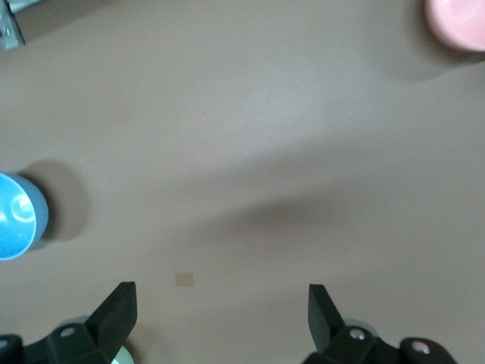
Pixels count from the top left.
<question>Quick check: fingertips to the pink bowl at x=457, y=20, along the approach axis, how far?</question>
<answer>21.7 centimeters</answer>
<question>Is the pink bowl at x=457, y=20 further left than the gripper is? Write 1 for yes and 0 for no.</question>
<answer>0</answer>
